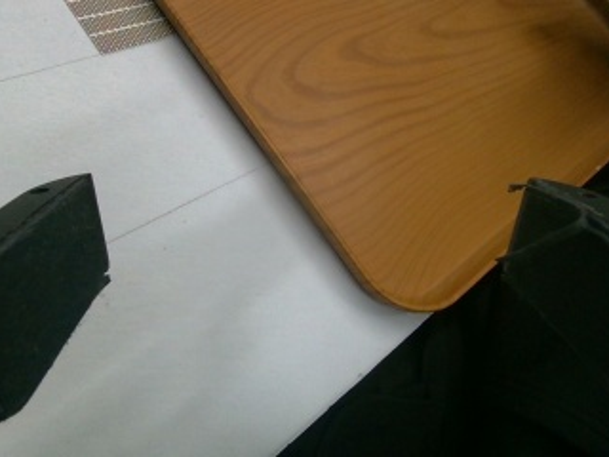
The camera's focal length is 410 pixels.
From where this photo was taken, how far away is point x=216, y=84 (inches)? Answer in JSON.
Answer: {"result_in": 8.4}
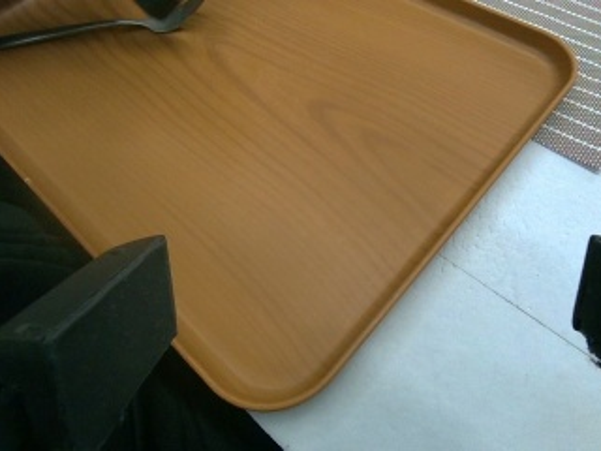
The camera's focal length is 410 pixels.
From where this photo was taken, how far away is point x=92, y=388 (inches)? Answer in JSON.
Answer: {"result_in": 2.6}
